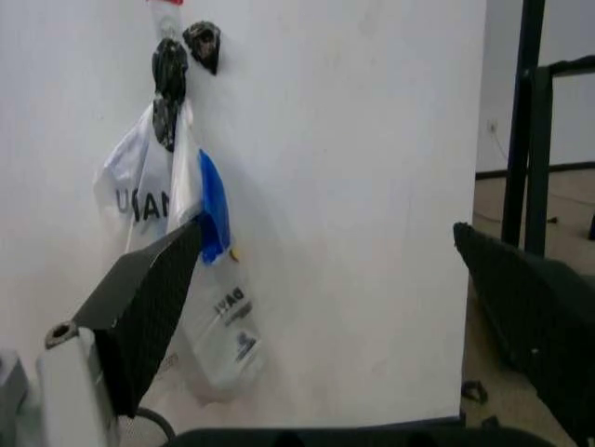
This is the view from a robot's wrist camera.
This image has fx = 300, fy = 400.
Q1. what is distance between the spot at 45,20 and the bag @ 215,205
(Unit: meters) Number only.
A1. 0.34

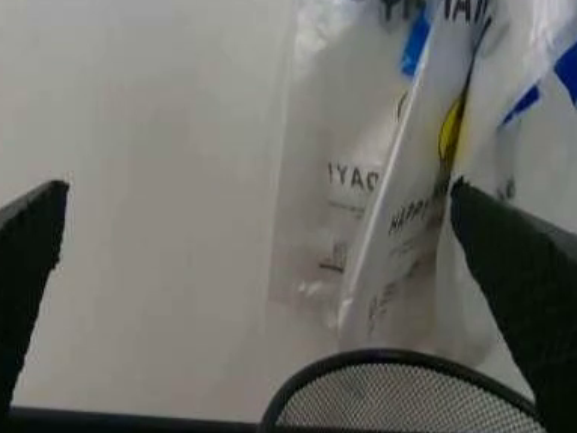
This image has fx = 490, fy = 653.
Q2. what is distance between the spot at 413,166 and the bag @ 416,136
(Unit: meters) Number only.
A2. 0.02

